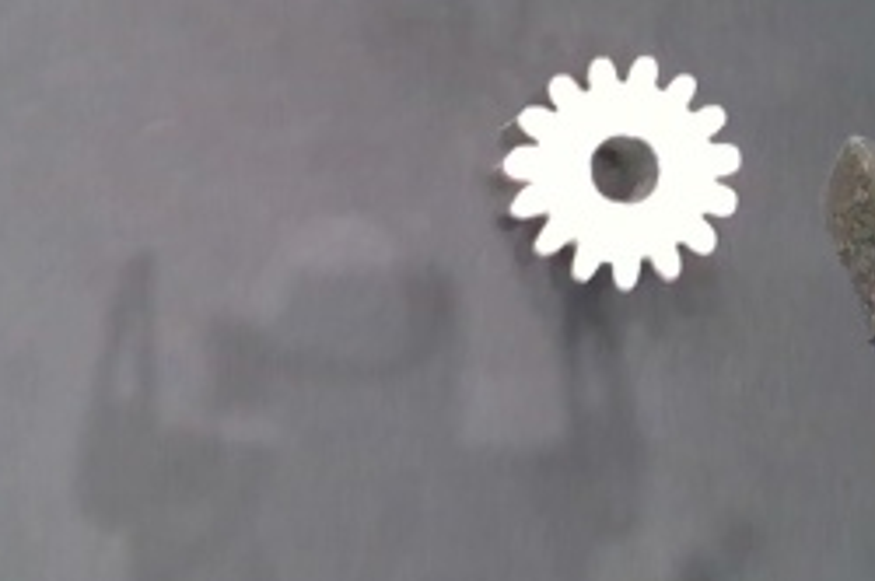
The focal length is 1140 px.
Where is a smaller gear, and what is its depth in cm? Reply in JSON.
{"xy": [621, 169], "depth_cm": 26.0}
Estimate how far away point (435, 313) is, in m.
0.272
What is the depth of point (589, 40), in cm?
27.5
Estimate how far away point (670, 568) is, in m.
0.268
